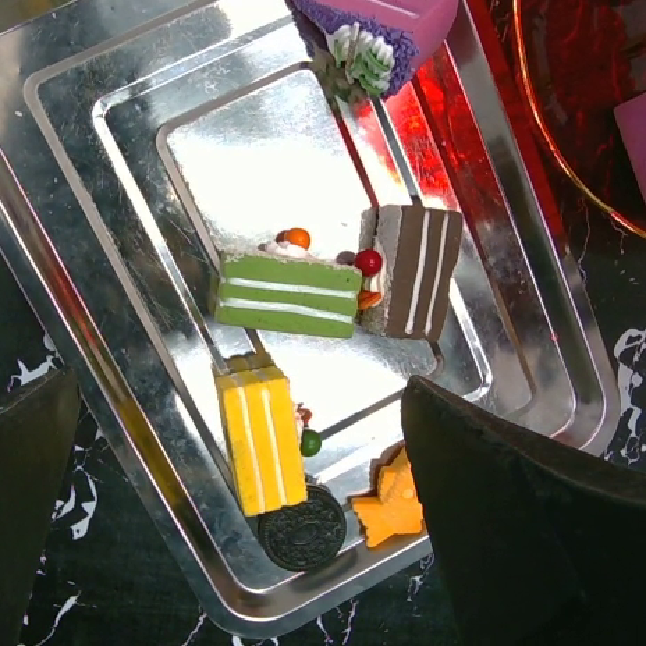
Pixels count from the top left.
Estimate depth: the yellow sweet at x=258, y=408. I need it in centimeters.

Roughly 25.3cm.

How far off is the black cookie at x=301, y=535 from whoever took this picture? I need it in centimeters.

Somewhere near 28.0cm.

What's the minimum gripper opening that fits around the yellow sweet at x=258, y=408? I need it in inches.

1.3in

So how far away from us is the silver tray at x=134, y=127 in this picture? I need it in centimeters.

Roughly 25.5cm from the viewpoint.

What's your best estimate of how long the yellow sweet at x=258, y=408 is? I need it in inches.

I'd guess 2.9in.

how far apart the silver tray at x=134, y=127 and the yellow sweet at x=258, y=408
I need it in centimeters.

It comes to 14.4cm.

